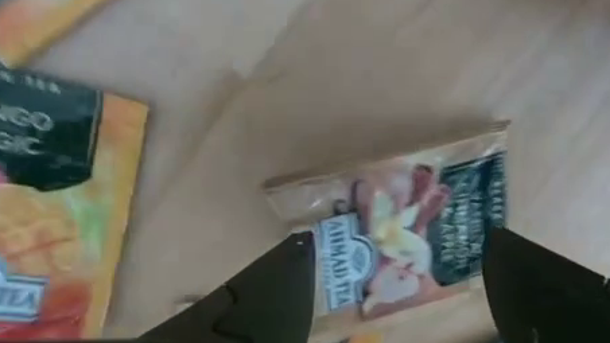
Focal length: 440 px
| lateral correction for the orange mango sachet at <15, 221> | left |
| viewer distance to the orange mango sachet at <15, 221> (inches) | 4 |
